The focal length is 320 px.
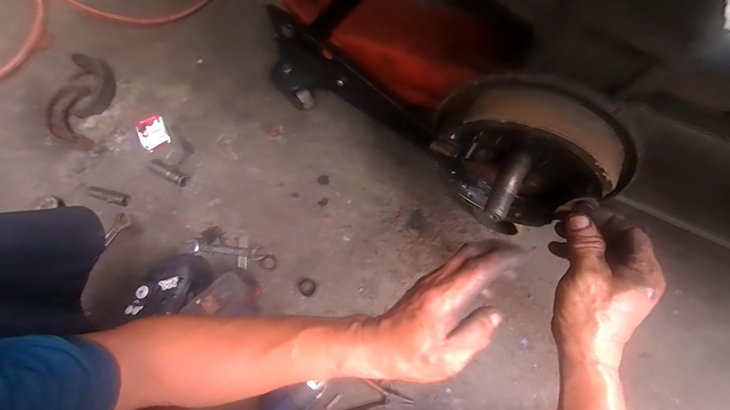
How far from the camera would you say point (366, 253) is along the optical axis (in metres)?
0.60

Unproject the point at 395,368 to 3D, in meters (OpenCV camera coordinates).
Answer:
(0.023, 0.125, 0.246)

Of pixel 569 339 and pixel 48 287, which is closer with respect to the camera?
pixel 569 339

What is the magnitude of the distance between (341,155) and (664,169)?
61.6 centimetres

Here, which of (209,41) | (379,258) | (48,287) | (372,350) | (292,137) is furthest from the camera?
(209,41)

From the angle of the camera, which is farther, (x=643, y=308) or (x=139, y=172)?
(x=139, y=172)

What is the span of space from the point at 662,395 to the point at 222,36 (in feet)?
3.64

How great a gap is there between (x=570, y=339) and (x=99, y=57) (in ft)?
3.40

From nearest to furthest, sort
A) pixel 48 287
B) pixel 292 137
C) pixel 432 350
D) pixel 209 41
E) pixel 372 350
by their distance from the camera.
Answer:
pixel 432 350 → pixel 372 350 → pixel 48 287 → pixel 292 137 → pixel 209 41

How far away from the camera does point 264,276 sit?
1.944ft

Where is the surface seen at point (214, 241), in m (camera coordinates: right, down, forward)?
(-0.290, 0.070, 0.622)

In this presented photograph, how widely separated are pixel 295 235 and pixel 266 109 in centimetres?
28.4

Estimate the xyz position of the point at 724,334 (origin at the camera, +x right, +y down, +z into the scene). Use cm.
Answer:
(60.7, 21.9, 54.4)

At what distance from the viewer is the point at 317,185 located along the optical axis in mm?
644

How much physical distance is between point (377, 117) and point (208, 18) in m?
0.50

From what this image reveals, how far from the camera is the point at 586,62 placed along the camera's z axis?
25.7 centimetres

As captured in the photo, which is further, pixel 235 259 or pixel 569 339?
pixel 235 259

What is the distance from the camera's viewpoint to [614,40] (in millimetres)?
231

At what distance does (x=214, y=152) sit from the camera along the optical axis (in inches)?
25.99

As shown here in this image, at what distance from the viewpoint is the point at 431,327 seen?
0.771 ft

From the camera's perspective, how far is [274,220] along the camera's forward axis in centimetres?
62.0

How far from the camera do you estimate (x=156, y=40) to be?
75.4cm

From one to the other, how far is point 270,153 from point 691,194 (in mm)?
815
